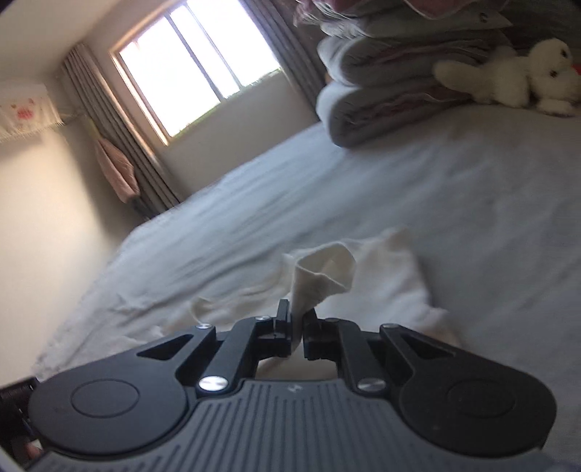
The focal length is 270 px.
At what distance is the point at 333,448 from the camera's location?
0.037 meters

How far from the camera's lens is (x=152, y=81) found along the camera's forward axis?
2.072 metres

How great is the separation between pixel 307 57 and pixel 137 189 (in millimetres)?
1879

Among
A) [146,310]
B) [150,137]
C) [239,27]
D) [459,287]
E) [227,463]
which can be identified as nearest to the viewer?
[227,463]

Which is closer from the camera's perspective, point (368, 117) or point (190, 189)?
point (368, 117)

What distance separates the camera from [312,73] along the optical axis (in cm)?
190.9

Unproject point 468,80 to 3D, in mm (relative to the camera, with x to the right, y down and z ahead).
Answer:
(345, -314, 372)

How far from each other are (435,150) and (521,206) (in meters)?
0.204

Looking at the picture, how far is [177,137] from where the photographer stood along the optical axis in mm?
2264

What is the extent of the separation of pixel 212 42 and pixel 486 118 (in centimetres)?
255.4

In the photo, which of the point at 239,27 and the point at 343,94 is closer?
the point at 343,94

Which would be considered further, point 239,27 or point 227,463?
point 239,27

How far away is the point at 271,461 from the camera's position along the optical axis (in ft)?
0.114

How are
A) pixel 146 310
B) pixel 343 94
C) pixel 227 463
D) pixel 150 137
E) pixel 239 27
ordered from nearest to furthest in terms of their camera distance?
pixel 227 463 < pixel 146 310 < pixel 343 94 < pixel 239 27 < pixel 150 137

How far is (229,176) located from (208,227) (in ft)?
2.212

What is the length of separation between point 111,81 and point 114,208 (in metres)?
1.322

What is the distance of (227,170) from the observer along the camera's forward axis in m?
2.416

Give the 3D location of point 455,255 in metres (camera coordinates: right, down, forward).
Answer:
(0.139, 0.012, 0.199)

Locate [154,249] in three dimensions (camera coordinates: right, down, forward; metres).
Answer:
(-0.485, 0.031, 0.859)

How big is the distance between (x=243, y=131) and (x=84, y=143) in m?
1.672

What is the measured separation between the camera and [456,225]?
225 mm

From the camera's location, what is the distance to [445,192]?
272mm

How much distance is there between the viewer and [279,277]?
0.313m
